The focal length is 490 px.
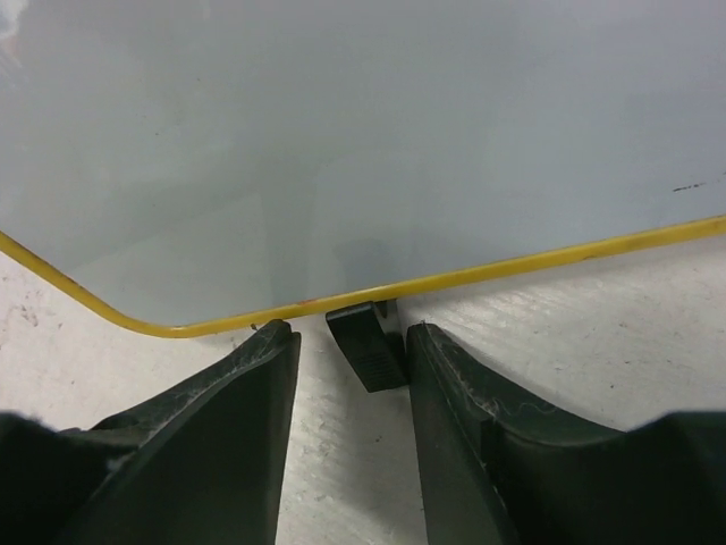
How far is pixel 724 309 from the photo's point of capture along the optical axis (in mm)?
128

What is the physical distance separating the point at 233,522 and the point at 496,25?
0.304ft

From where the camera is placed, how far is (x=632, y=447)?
0.035m

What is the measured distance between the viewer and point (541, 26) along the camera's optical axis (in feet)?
0.285

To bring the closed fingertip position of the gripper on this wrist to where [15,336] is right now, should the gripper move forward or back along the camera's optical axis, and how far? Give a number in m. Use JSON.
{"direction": "forward", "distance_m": 0.063}

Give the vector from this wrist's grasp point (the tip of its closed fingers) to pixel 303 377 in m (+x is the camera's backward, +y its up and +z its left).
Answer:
(-0.015, -0.017, 0.016)

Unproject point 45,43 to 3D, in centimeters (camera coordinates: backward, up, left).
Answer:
(-8.5, 4.0, 5.6)

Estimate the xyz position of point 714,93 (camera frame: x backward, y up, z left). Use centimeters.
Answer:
(-9.7, 3.5, -7.0)

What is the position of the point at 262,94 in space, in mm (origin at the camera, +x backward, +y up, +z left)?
(-95, 34, 19)

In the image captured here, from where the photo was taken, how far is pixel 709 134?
10.3 cm

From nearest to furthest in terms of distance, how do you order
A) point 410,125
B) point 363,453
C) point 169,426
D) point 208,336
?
1. point 169,426
2. point 410,125
3. point 363,453
4. point 208,336

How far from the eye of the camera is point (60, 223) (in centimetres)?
12.0

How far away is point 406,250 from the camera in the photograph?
0.422 feet

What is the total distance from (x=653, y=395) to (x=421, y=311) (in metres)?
0.067

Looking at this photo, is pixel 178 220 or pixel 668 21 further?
pixel 178 220

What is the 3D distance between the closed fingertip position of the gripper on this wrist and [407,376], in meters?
0.022

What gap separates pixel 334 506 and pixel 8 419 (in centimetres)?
14.0

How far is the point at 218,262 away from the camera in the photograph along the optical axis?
0.132 m

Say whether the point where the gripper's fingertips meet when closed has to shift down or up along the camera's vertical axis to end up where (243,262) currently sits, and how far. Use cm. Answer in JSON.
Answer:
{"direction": "up", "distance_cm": 2.1}

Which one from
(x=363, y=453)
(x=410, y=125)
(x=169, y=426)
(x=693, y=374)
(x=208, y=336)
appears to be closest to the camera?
(x=169, y=426)

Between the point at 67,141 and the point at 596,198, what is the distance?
4.64 inches

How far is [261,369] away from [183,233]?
1.78 inches

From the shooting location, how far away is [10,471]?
0.031 m

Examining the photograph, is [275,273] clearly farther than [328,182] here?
Yes

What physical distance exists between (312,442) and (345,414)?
1.5 cm

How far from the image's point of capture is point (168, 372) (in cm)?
18.3

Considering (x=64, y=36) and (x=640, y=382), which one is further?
(x=640, y=382)
